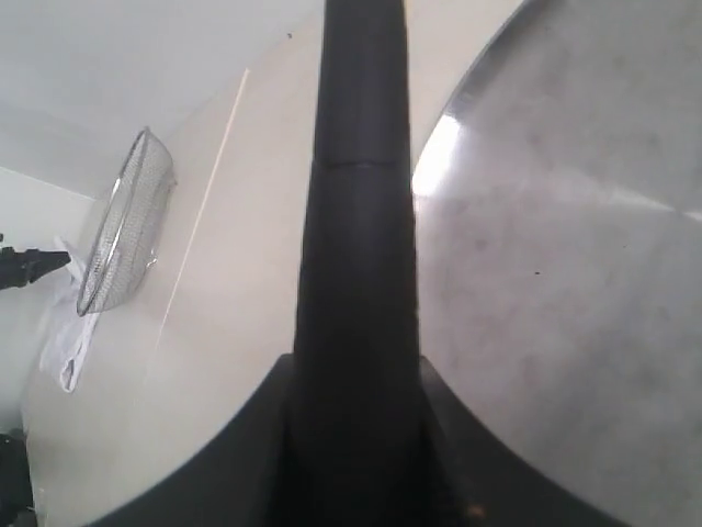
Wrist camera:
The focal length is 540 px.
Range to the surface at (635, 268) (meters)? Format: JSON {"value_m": 0.186}
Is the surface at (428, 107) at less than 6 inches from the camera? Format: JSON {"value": false}
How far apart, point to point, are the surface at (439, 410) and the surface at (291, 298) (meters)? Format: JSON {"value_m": 0.324}
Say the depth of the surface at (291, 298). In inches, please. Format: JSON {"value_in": 15.9}
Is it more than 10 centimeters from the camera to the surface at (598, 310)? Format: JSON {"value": true}
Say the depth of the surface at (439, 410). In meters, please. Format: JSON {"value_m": 0.085}
